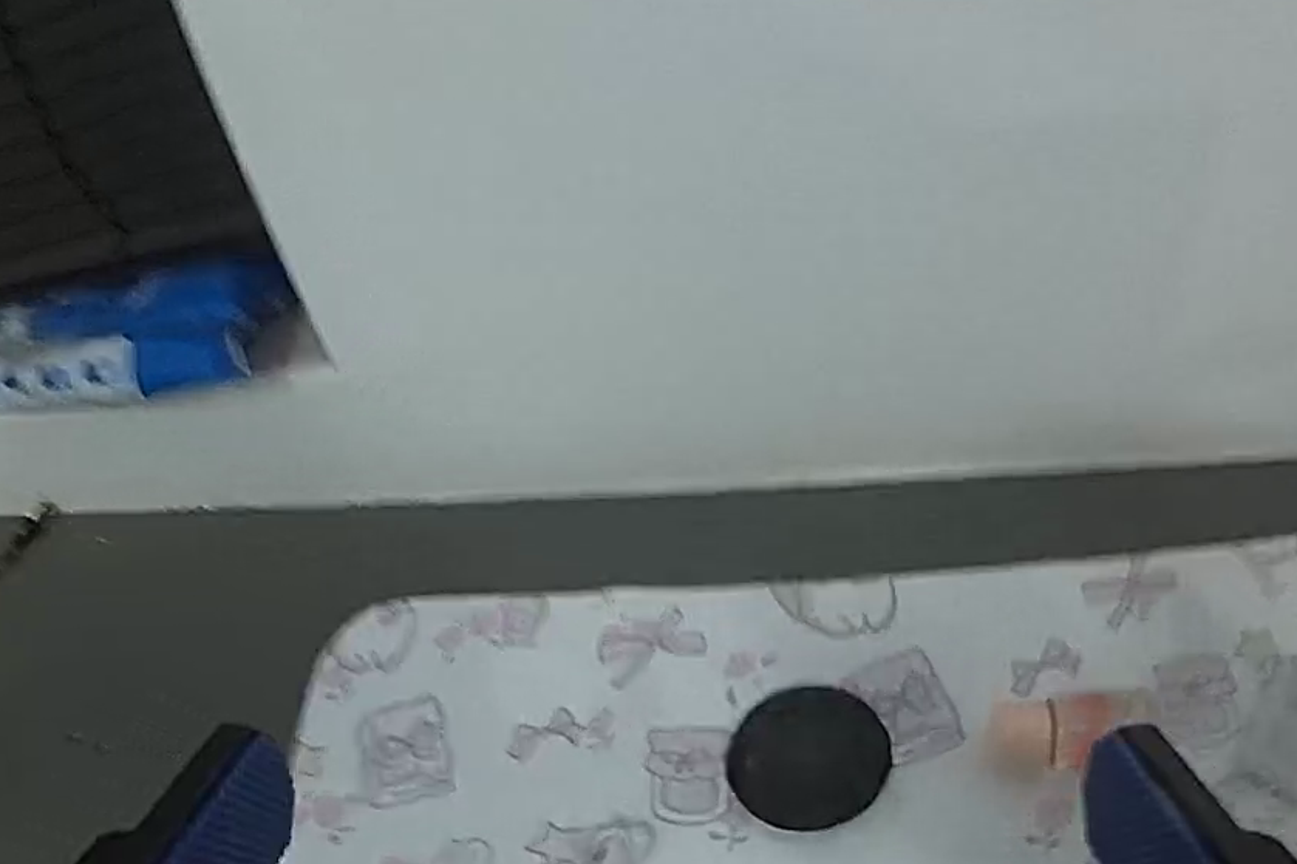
Give me the width of the black round disc seen at x=807, y=761, please. I'd put it at 5.5cm.
